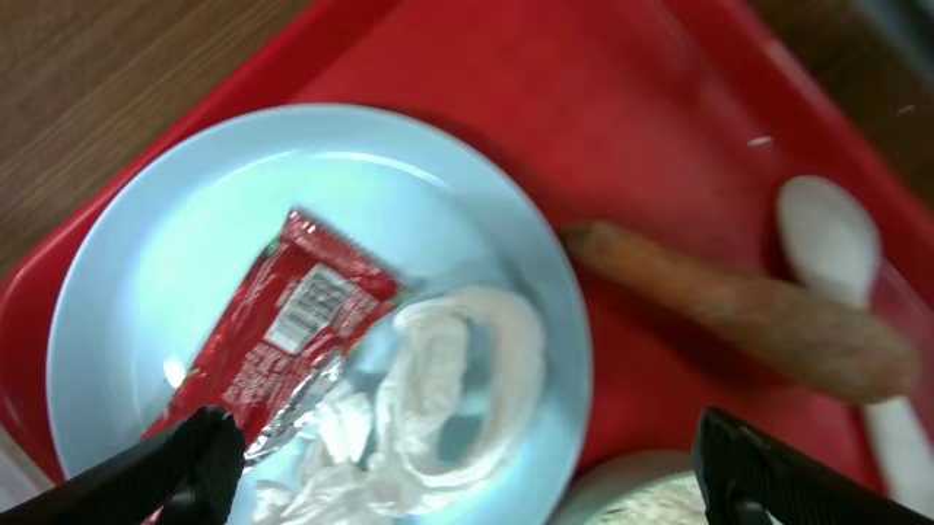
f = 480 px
**Question:** from the fingertips, is the orange-brown stick near (745, 305) under 30 centimeters away
**Answer:** Yes

**Question:** from the fingertips, is the crumpled white tissue near (437, 381) under 10 centimeters away
**Answer:** Yes

**Question:** from the fingertips, is the pale blue plate near (219, 190) under 30 centimeters away
**Answer:** Yes

**Question:** from the fingertips, is the white spoon near (838, 232) under 30 centimeters away
**Answer:** Yes

**Question:** from the fingertips, is the red-and-white sachet wrapper near (292, 328) under 20 centimeters away
**Answer:** Yes

